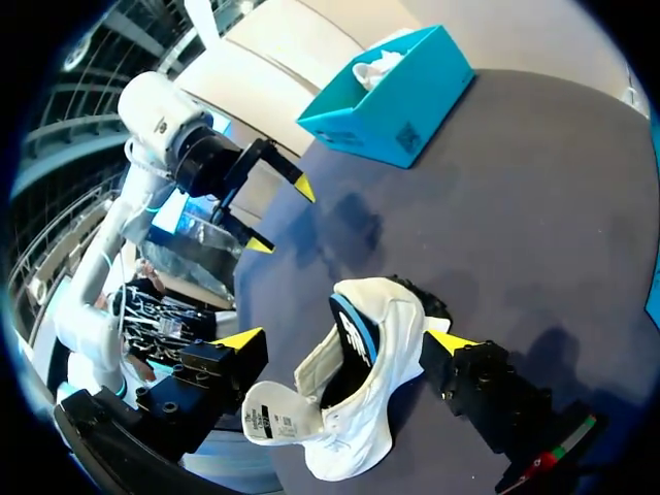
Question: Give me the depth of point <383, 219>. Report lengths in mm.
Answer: about 344 mm

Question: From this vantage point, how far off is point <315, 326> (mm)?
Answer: about 368 mm

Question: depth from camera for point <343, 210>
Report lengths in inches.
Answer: about 17.0 in

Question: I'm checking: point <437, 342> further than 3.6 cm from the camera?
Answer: yes

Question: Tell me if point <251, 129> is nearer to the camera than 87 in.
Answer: yes

